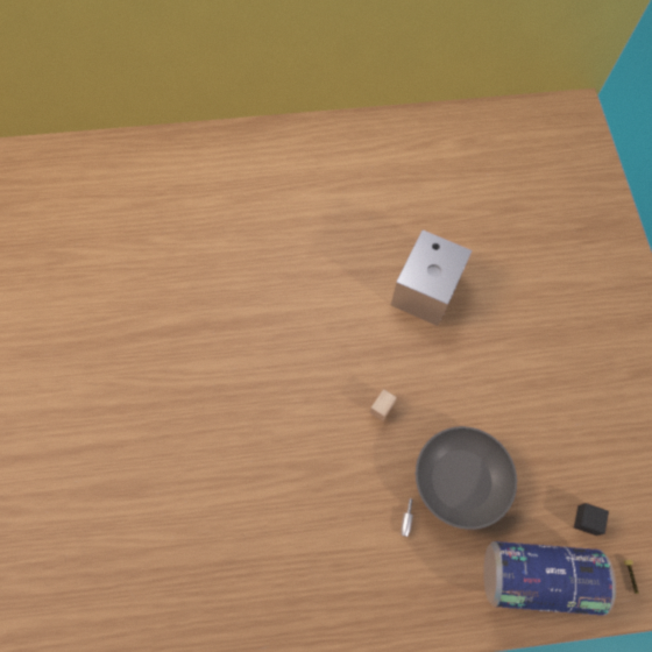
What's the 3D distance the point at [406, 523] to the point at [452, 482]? About 3 inches.
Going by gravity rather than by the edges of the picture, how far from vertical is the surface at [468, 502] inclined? About 90°.
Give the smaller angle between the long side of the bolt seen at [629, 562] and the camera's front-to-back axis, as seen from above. About 8°.
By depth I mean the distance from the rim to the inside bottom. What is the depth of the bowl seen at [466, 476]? About 1 inch.
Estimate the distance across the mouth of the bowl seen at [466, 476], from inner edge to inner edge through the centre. About 4 inches.
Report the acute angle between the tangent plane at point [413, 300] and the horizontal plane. About 90°.
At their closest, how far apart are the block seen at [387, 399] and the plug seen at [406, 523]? About 4 inches.
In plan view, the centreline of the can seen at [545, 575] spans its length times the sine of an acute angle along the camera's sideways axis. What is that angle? About 88°.
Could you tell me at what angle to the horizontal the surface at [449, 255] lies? About 0°.
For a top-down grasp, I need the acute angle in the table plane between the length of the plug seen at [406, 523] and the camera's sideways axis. About 77°.
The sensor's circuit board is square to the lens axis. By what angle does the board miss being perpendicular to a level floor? About 67°.
